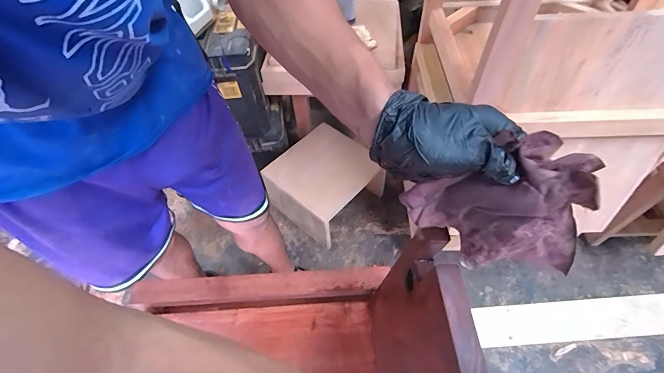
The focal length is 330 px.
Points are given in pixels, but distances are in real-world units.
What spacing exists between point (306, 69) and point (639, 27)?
53.5cm

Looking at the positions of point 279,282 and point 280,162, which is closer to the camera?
point 279,282

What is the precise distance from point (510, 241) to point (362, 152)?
32.75 inches

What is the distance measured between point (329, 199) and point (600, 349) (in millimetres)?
863

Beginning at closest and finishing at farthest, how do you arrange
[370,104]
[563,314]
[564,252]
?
1. [370,104]
2. [564,252]
3. [563,314]

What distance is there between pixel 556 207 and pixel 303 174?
873 millimetres

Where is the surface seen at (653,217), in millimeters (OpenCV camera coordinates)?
(995, 97, 1033)

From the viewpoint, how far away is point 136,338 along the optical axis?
0.145m

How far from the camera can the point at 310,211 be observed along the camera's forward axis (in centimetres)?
101.0

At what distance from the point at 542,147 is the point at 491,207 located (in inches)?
2.49

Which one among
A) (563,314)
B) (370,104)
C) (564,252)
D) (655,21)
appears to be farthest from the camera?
(563,314)

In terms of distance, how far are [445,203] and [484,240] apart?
0.053 metres

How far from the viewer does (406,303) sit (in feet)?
1.374

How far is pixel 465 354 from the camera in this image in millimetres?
289

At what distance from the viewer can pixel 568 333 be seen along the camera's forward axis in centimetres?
94.5

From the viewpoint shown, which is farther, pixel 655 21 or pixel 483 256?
pixel 655 21

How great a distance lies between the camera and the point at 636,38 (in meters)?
0.509

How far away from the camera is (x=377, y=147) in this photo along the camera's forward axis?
0.268 m

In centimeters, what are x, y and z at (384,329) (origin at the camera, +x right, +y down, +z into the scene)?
(7.9, 21.8, 50.7)

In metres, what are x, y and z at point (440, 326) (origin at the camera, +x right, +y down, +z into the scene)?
(0.102, 0.132, 0.314)

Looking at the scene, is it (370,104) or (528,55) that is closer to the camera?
(370,104)

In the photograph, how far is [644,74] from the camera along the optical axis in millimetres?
550

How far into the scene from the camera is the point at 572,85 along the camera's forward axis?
549 millimetres
